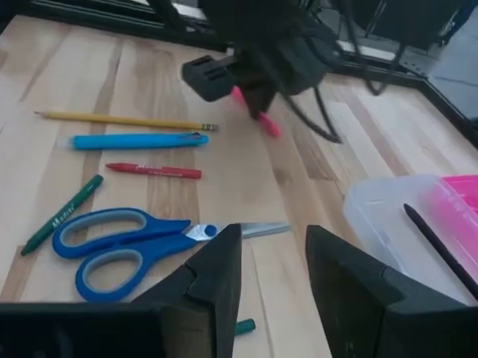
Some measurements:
Prompt: In image terms, is the needed movement of the green crayon seen at (64, 214) to the left or to the right to align it with the gripper?
Response: Right.

Prompt: Is the blue pen seen at (139, 142) down or up from the green crayon seen at (64, 214), going by the image?
Response: Up.

Prompt: Would the yellow pencil seen at (123, 121) need to be moved right to sit directly in line with the unmoving gripper?
Response: Yes.

Prompt: The blue pen seen at (139, 142) stays where it is. Does the green crayon seen at (64, 214) need to be moved left or right to reach it?
Response: Right.

Prompt: The green crayon seen at (64, 214) is the target. Which way does the red crayon seen at (153, 171) have to move in the image to reach it, right or left?
Response: Left.

Prompt: Moving the yellow pencil seen at (123, 121) toward the green crayon seen at (64, 214): up or down, as seen in the picture?
Response: Down.

